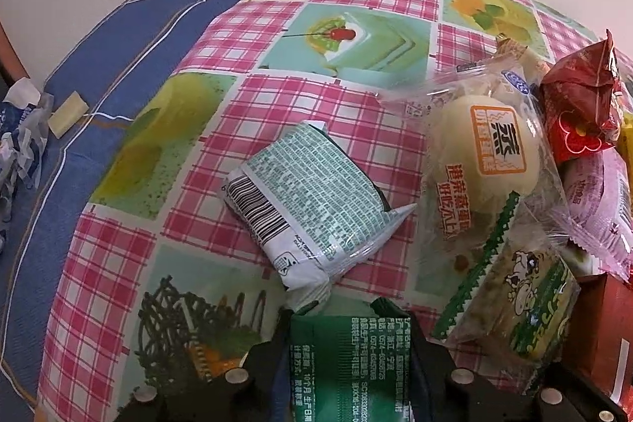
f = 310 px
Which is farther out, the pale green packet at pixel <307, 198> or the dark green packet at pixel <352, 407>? The pale green packet
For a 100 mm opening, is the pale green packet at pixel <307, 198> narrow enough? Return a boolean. True
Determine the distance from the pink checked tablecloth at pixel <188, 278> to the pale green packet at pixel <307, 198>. Approx. 71 mm
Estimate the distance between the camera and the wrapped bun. Approx. 112 mm
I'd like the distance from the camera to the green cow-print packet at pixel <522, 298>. Approx. 100 mm
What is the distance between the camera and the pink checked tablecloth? Approx. 132 mm
